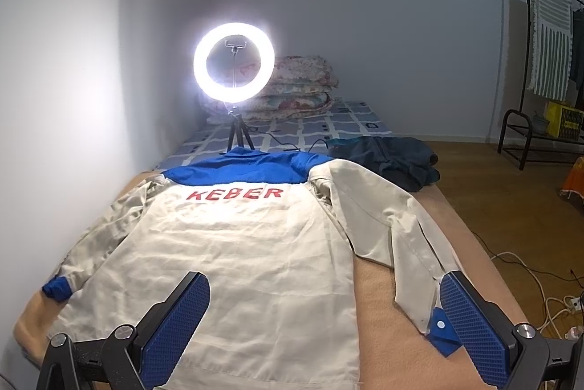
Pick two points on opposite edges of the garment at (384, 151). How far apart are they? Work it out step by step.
True size ≈ 23.5 cm
Opposite edges: (354, 138), (439, 177)
Apparent size = sqrt((439 - 354)^2 + (177 - 138)^2) = 94 px
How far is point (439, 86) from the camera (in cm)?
186.2
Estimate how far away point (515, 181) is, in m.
1.454
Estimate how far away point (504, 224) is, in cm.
105.8
